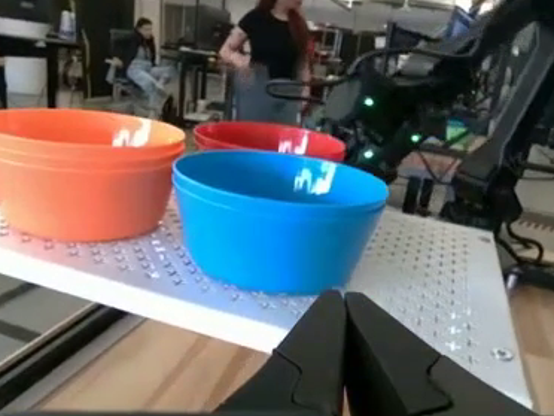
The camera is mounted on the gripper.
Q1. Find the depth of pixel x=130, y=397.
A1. The camera is 39.2 cm from pixel x=130, y=397.

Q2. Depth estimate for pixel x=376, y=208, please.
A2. 24.2 cm or so.

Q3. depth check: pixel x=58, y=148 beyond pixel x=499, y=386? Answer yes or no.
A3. yes

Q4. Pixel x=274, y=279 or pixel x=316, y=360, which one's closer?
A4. Pixel x=316, y=360, by the look of it.

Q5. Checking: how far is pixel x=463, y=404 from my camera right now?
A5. That's 5.7 cm.

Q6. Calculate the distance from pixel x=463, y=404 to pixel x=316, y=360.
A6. They're about 2.2 cm apart.

